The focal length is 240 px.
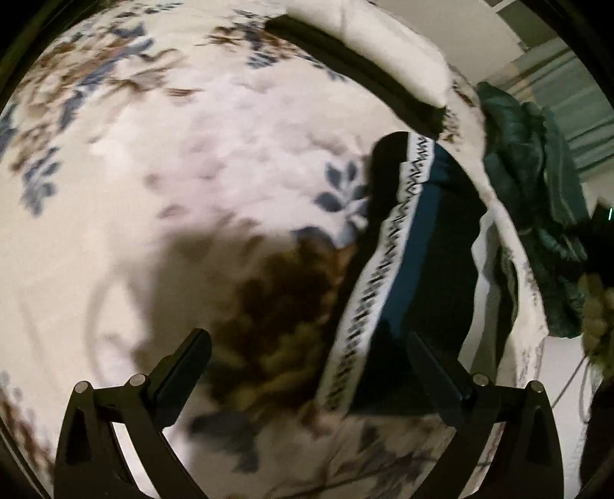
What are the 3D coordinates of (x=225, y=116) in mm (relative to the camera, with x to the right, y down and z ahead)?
(-69, -121, 162)

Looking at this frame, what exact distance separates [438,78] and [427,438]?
46.7cm

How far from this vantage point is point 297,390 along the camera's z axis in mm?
148

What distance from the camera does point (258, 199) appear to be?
0.164 meters

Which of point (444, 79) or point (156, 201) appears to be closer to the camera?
point (156, 201)

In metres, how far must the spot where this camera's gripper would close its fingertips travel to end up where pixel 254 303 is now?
0.039

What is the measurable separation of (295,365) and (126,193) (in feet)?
0.541

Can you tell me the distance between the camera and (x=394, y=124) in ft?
0.871

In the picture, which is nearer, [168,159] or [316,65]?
[168,159]

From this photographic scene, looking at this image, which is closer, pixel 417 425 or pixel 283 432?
pixel 283 432

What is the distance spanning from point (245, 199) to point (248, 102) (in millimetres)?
101

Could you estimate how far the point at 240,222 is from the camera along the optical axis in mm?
155

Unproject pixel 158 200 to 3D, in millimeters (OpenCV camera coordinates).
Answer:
(-99, -41, 130)

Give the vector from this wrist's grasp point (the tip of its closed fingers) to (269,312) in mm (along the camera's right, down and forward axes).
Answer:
(-25, -1, 22)

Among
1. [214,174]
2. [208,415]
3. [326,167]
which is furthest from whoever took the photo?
[326,167]

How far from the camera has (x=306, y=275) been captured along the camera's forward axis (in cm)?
16.9

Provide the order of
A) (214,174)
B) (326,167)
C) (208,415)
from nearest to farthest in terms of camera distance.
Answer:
1. (208,415)
2. (214,174)
3. (326,167)

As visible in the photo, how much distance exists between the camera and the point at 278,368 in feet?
0.478

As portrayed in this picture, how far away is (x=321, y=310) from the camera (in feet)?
0.554

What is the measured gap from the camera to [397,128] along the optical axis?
266 millimetres

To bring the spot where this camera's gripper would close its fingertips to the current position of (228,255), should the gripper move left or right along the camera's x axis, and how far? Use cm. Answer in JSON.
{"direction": "left", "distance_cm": 5.1}

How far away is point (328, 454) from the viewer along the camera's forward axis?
0.477ft

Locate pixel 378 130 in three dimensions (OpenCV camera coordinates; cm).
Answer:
(8.5, -15.8, 24.5)

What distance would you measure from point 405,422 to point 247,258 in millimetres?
216

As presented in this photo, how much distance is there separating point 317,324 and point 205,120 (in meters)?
0.183

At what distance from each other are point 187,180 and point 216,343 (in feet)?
0.360

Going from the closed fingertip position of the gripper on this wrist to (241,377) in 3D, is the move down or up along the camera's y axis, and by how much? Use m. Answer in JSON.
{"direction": "down", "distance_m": 0.039}
